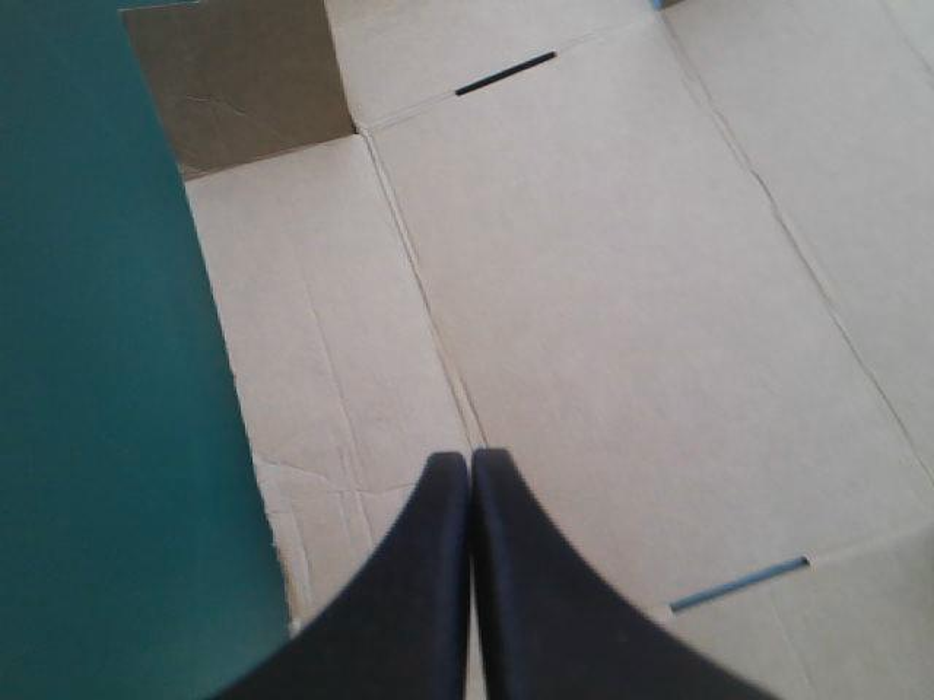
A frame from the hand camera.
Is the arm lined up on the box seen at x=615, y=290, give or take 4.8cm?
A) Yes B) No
B
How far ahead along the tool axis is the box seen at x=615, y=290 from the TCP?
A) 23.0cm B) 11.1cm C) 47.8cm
A
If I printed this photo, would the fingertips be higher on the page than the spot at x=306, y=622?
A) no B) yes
B
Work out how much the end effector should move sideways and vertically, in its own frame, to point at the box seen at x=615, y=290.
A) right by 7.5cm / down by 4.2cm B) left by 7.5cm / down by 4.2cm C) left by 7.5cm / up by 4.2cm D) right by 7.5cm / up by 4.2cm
A
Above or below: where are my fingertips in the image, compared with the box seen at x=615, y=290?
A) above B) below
B
